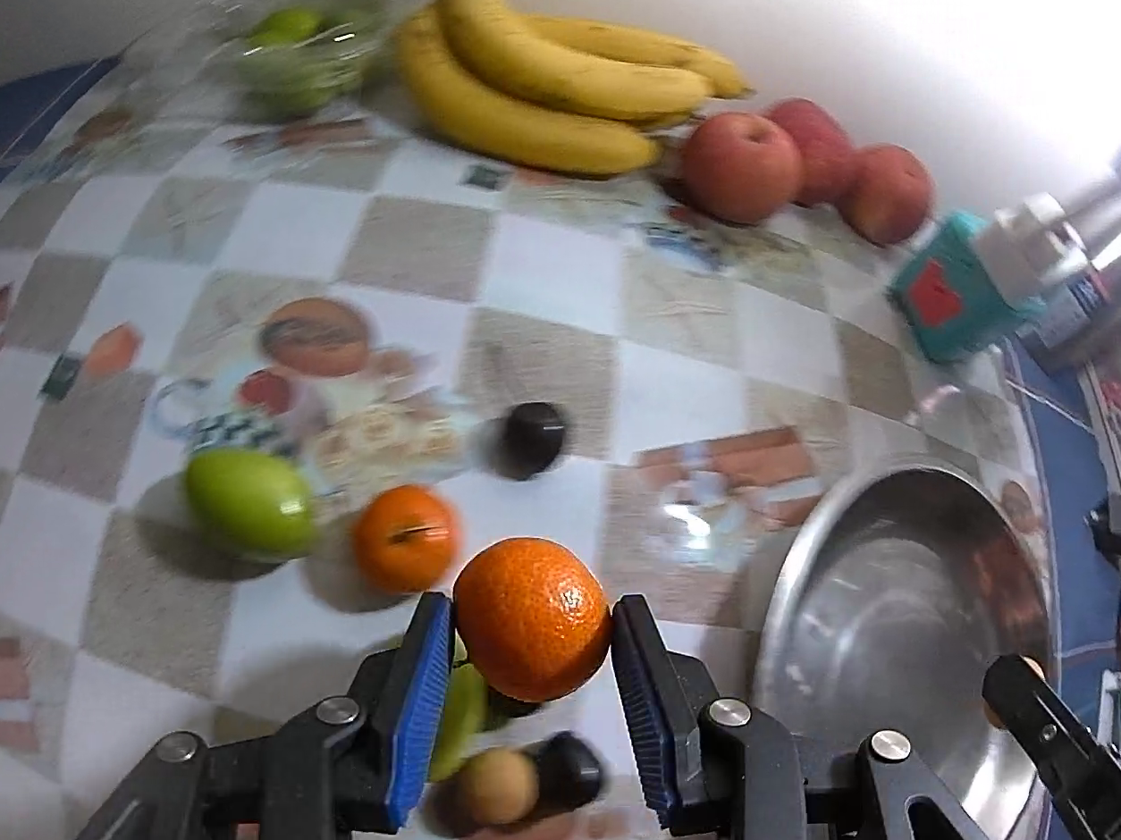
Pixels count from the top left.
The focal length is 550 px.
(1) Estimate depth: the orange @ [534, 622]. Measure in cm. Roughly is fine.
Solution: Depth: 11 centimeters.
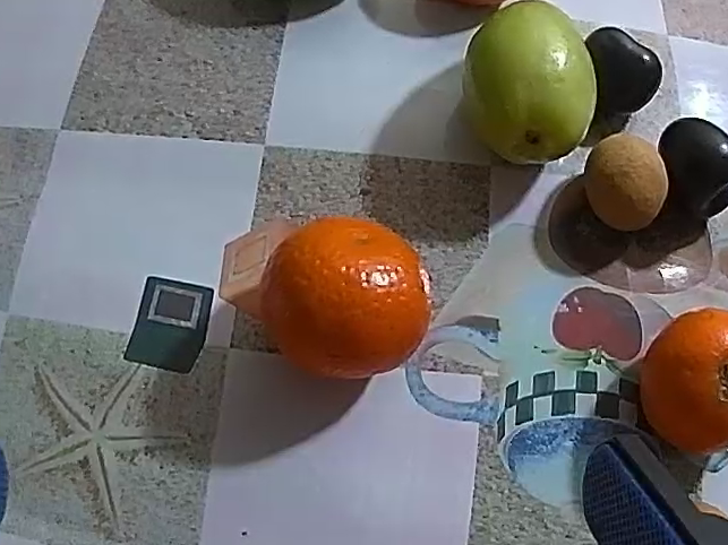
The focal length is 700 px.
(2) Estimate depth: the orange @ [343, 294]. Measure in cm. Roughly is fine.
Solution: Depth: 15 centimeters.
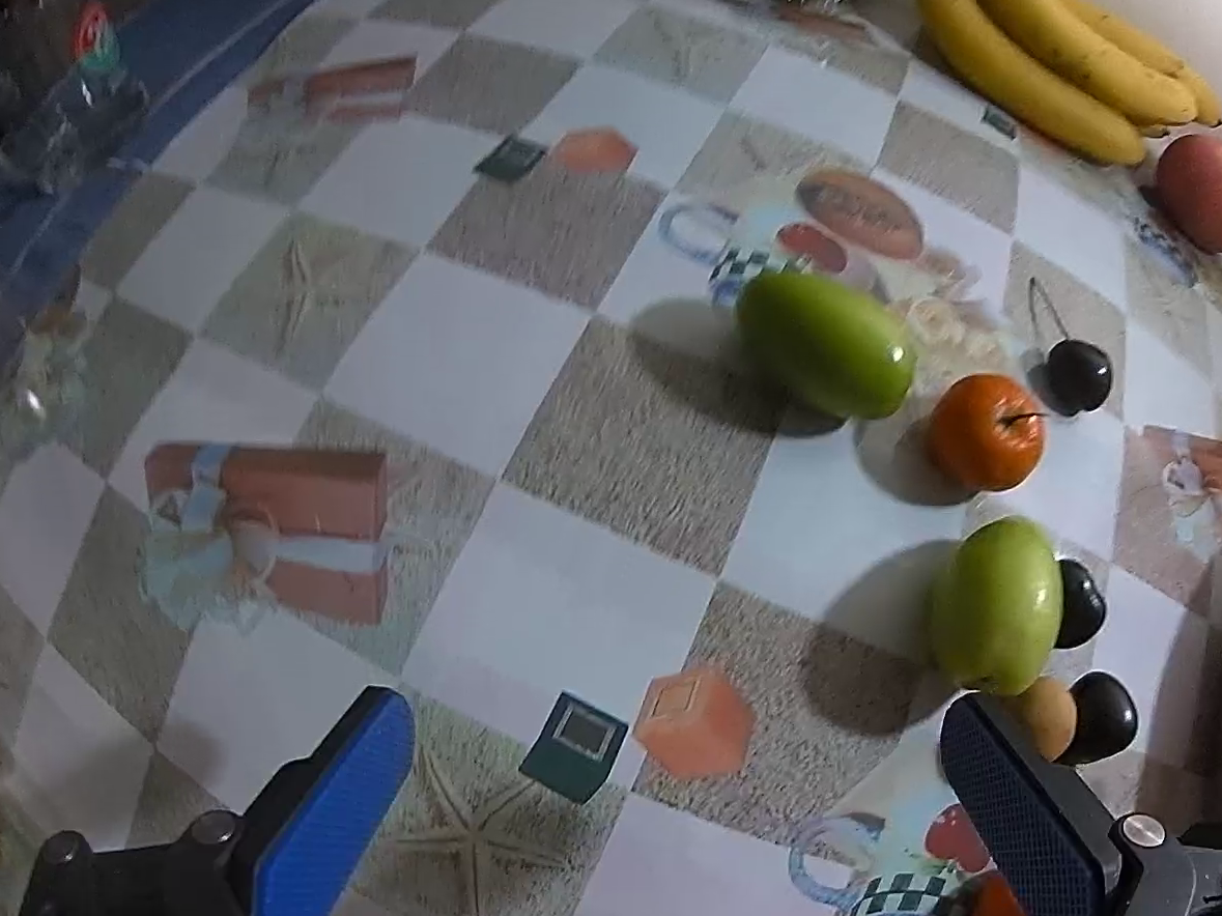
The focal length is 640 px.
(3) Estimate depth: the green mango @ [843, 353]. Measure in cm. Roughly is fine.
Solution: Depth: 17 centimeters.
